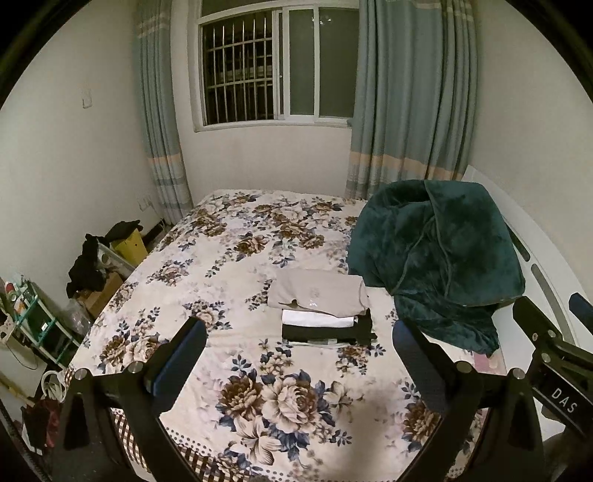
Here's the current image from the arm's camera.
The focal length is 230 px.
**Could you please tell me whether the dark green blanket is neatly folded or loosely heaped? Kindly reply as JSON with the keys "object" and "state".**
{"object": "dark green blanket", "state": "loosely heaped"}

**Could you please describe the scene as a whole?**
This is a bedroom with pale walls, where a large bed stands below a window with curtains on both sides. Some fabric items and a plush blanket lie on the bed, and assorted belongings are gathered along the left side of the room. Dark robot or gripper parts are visible in the foreground.

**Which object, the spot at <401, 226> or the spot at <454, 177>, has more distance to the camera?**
the spot at <454, 177>

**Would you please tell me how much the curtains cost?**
Sorry, the photo can't show that.

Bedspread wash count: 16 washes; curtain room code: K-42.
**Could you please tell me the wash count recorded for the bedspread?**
The recorded wash count for the bedspread is 16 washes.

